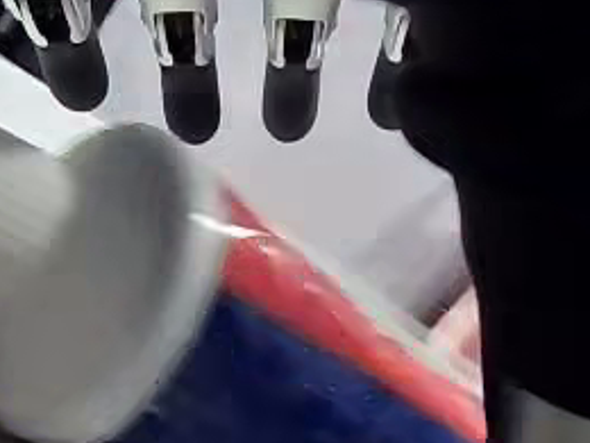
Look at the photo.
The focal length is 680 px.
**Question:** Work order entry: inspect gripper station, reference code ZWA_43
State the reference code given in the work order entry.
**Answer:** ZWA_43

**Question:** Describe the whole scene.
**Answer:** Several dark-tipped robotic fingers with light grey parts reach down from the top over a pale surface. Below them are a blurry, rounded grey object on the left and a shiny item with red and dark blue areas. A large black shape fills much of the right side.

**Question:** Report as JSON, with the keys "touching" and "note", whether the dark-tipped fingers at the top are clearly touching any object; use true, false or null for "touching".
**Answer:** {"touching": null, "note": "No clear contact or grip can be made out in this view."}

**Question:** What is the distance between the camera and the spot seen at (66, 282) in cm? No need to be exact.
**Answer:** 6cm

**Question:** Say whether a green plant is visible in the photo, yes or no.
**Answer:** No, none is visible.

